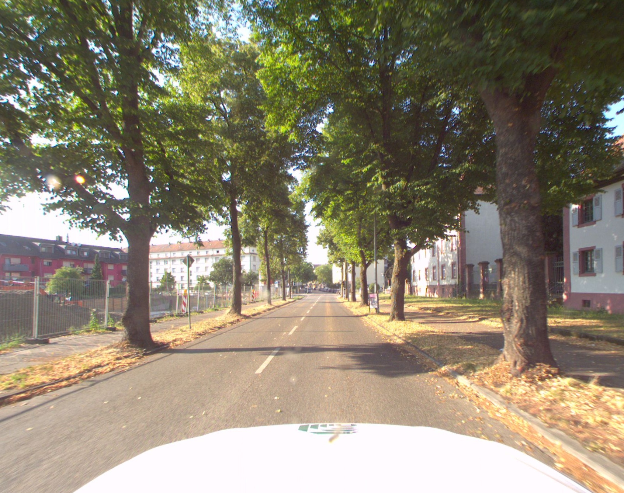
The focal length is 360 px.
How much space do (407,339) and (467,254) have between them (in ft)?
107

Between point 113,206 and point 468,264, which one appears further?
point 468,264

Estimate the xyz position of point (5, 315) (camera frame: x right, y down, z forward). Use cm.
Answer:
(-1698, 383, 2007)

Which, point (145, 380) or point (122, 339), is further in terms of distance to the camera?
point (122, 339)

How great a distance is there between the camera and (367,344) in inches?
390

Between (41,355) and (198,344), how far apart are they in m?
3.96

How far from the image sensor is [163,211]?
10.7 metres

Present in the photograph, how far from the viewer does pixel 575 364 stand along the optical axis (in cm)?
618

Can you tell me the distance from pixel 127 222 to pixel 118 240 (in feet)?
1.80

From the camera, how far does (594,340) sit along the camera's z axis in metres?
8.01

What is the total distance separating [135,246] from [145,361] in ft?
10.9

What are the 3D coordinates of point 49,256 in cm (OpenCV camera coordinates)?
(-5617, 249, 7876)

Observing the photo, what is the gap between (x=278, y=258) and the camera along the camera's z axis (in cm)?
4482

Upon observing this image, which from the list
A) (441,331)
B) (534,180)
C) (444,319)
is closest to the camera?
(534,180)

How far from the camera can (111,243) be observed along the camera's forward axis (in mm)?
9705

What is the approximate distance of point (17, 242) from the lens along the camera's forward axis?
253 feet

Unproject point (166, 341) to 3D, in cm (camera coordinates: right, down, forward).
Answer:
(-456, 296, 1110)

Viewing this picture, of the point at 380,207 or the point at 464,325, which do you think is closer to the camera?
the point at 464,325

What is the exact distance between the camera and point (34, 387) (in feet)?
19.5

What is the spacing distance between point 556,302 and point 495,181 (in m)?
21.4

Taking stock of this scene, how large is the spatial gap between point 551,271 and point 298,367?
23542mm

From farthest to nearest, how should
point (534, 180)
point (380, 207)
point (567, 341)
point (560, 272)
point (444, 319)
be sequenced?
point (560, 272) > point (444, 319) > point (380, 207) > point (567, 341) > point (534, 180)

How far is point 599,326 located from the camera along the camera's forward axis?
407 inches
